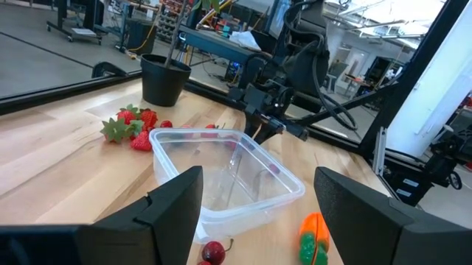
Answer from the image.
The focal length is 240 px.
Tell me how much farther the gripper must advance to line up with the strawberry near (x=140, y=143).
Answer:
0.253 m.
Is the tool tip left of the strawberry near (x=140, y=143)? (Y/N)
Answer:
N.
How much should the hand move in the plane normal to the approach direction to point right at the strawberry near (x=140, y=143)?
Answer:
Left 0.166 m, down 0.088 m.
